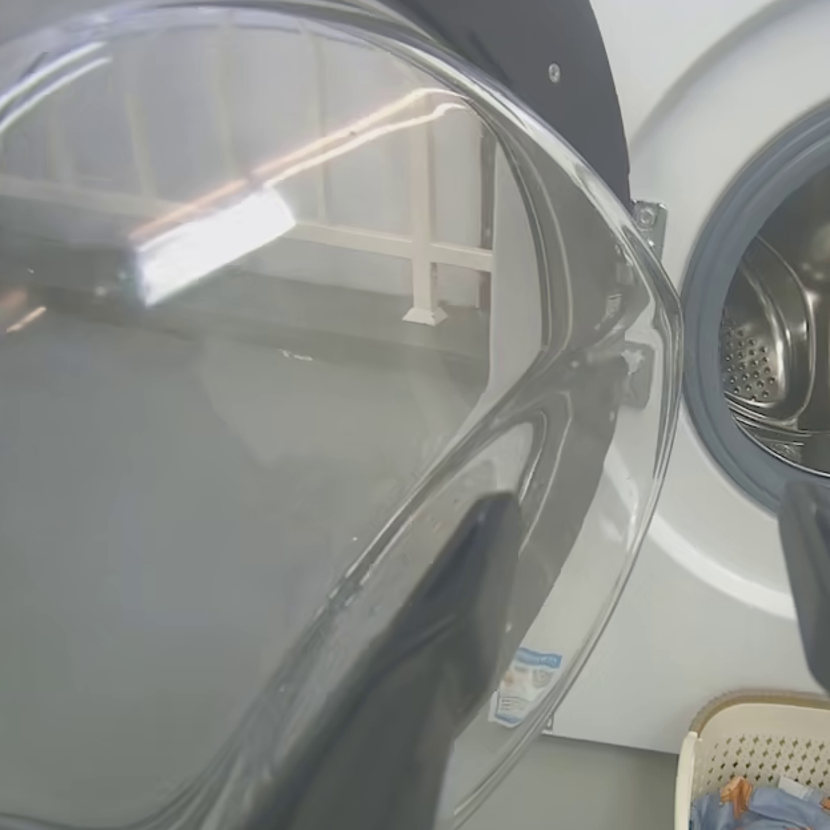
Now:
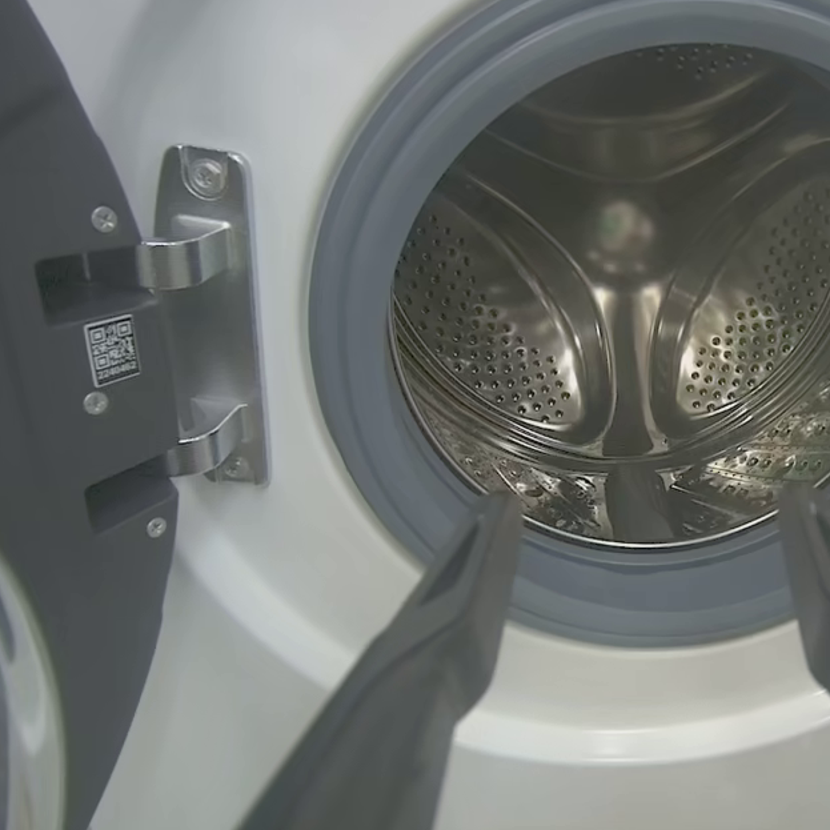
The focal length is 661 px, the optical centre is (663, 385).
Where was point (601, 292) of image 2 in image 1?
[811, 296]
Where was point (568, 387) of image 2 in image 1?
[774, 372]
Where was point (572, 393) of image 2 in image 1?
[777, 378]
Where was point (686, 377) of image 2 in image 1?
out of view
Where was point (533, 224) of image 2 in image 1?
[761, 242]
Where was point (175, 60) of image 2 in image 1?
[638, 152]
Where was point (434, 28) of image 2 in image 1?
[775, 129]
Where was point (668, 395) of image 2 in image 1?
out of view
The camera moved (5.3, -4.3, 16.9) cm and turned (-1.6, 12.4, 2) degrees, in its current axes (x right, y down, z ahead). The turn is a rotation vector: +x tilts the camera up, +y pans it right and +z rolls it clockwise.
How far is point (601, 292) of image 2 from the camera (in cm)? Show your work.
Same point in image 1: (811, 296)
Lens distortion: small
Without the rotation = (811, 296) rotated by (1.6, -12.4, -2) degrees = (662, 277)
Parallax in x = 662 − 601 = 61 px
Pixels from centre = 662 − 663 = -1 px
Depth = (focal length × move right − pixels from centre × move ahead) / parallax = (661 × 5.3 − (-1) × 16.9) / 61 = (3503.3 − (-16.9)) / 61 = 3520.2 / 61 = 57.7 cm
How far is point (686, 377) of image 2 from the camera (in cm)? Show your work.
Same point in image 1: out of view, so can't triangulate
Estimated depth ≈ 61.4 cm
